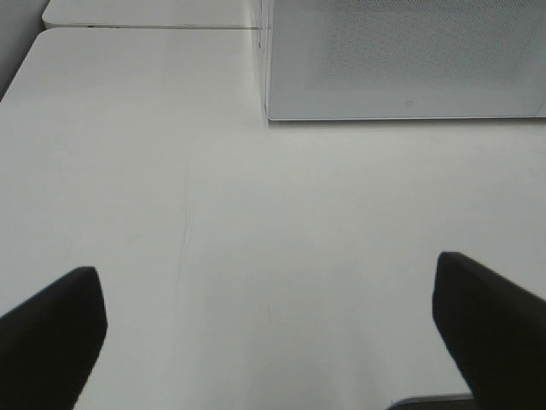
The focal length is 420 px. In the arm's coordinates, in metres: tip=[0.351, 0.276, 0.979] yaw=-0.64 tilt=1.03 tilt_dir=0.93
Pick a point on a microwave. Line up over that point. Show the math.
Microwave: at (339, 59)
Where the gripper would land: below the image
Offset right in the image ≈ 0.081 m
Offset up in the image ≈ 0.362 m
Image right, in the arm's axes = (cos(yaw), sin(yaw)) = (cos(-0.64), sin(-0.64)) = (0.802, -0.597)
Image up, in the arm's axes = (-sin(yaw), cos(yaw)) = (0.597, 0.802)
Move = offset right * image right + offset up * image up = 0.081 * (0.802, -0.597) + 0.362 * (0.597, 0.802) = (0.281, 0.242) m
Target = tip + move = (0.351, 0.276) + (0.281, 0.242) = (0.632, 0.518) m
Length of the move = sqrt(0.281^2 + 0.242^2) = 0.371 m
Lined up before moving (within 0.02 m)? 0.371 >= 0.02, so no
